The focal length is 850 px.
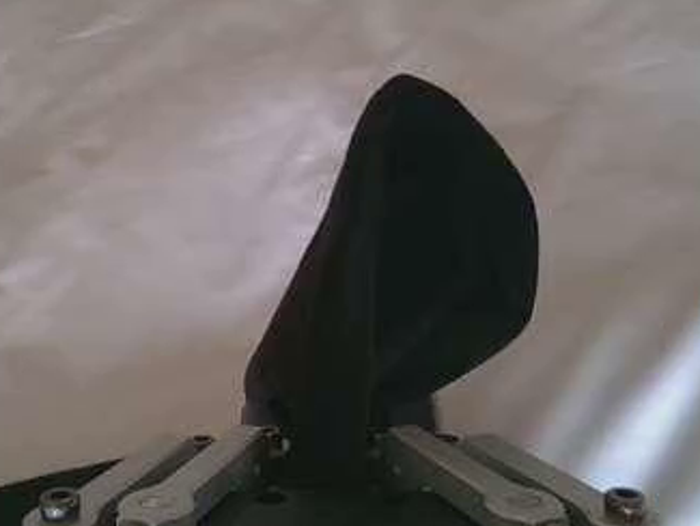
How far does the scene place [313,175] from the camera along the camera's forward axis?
52.8 centimetres

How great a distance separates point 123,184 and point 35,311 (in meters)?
0.110

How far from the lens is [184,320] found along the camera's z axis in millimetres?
499

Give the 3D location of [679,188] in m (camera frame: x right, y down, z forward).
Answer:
(0.153, -0.035, 0.409)

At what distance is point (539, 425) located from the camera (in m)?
0.367

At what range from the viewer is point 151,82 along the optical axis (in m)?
0.673

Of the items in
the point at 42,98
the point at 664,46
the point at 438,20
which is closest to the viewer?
the point at 664,46

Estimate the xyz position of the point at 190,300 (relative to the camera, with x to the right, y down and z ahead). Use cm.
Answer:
(-9.7, 2.3, 50.5)

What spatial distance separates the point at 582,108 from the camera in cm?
46.8

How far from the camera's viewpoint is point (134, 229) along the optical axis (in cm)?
56.1

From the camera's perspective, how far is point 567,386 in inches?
14.63

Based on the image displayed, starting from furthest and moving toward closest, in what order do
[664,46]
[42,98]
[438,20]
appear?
[42,98] > [438,20] > [664,46]

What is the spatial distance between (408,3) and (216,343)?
27.7cm

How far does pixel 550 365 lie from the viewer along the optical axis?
15.01 inches

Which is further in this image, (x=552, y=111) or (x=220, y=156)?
(x=220, y=156)

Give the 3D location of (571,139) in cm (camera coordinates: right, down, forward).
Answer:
(11.7, -6.6, 45.8)

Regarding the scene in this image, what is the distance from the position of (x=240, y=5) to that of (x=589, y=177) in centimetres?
37.4

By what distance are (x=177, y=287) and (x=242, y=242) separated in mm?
49

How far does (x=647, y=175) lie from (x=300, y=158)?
0.214 m

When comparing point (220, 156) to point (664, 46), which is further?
point (220, 156)

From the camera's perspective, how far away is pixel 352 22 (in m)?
0.604

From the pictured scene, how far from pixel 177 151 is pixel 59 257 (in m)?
0.111
